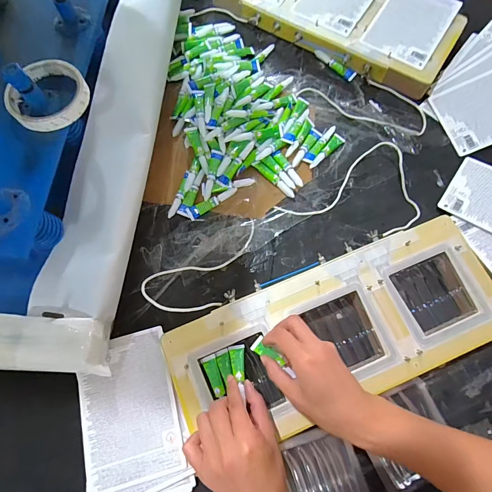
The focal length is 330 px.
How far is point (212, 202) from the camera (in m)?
0.493
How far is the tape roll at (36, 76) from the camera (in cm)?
38.4
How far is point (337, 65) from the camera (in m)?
0.571
